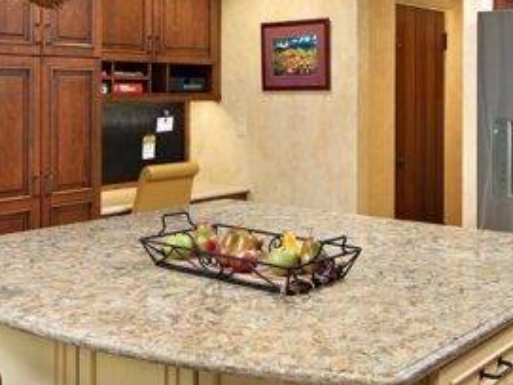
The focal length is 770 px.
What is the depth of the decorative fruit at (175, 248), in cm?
223.2
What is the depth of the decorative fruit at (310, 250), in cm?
205.9
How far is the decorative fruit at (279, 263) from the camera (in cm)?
197.2
